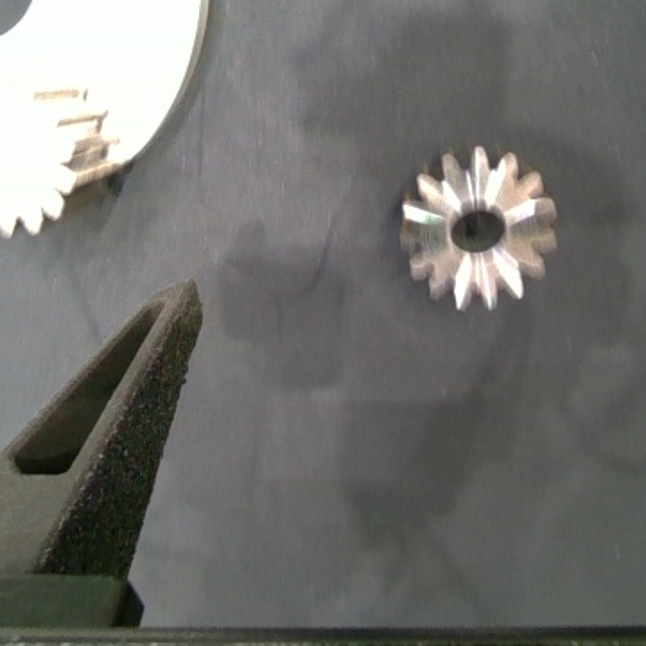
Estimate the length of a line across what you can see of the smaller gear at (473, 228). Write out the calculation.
Real size ≈ 4.1 cm
Endpoints: (402, 228), (553, 228)
Size in pixels = 553 - 402 = 151 px
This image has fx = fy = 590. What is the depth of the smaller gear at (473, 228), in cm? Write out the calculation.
Distance from the camera = focal length · real size / size in pixels = 590 · 4.1 / 151 = 16.0 cm
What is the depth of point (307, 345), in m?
0.20
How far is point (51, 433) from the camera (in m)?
0.08
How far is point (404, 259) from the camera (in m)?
0.19
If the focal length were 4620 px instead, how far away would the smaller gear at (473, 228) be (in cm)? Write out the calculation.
Distance from the camera = focal length · real size / size in pixels = 4620 · 4.1 / 151 = 125.4 cm
